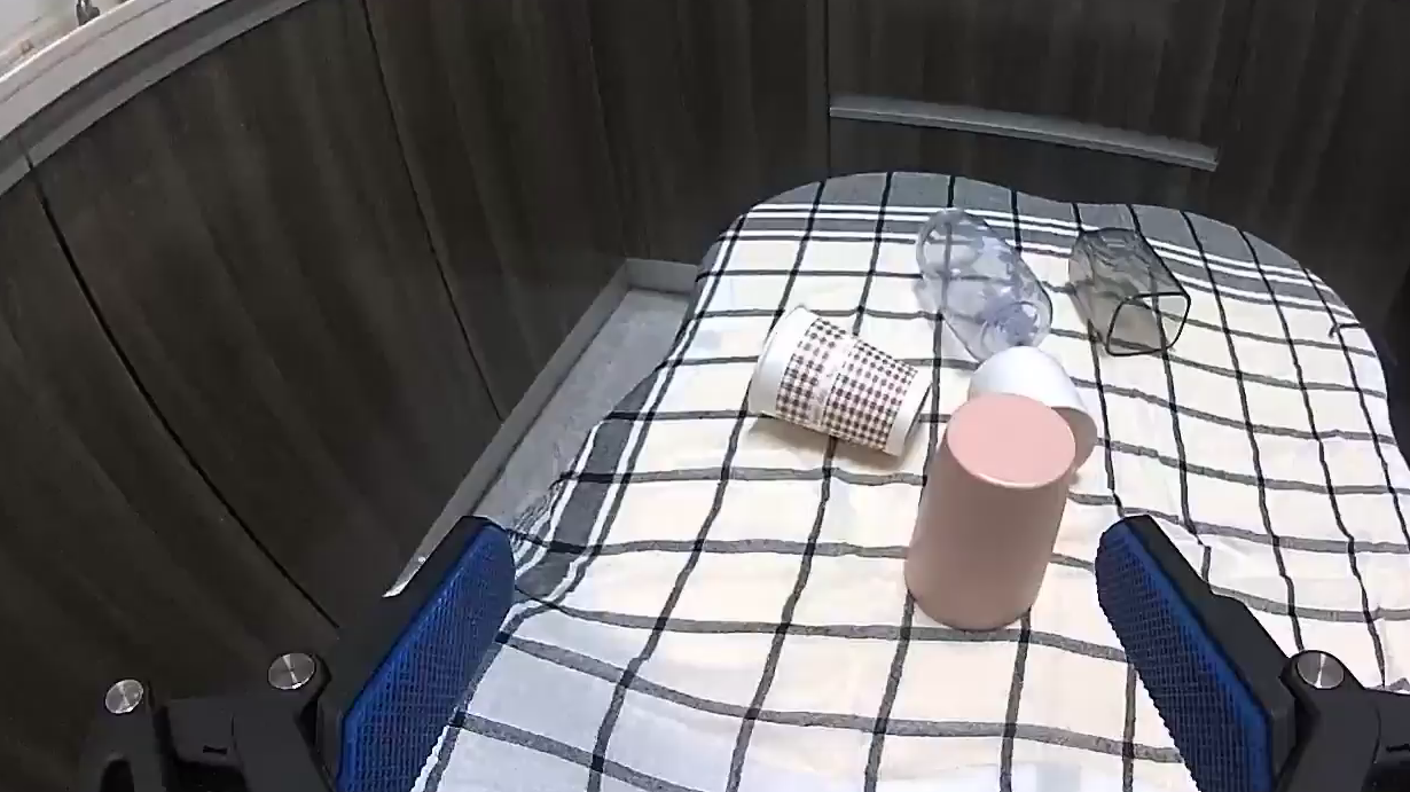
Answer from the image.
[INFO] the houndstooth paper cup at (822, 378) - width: 2.3 inches
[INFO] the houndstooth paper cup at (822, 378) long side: 3.7 inches
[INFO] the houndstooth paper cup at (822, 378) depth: 15.6 inches
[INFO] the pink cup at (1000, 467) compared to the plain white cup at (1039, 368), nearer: the pink cup
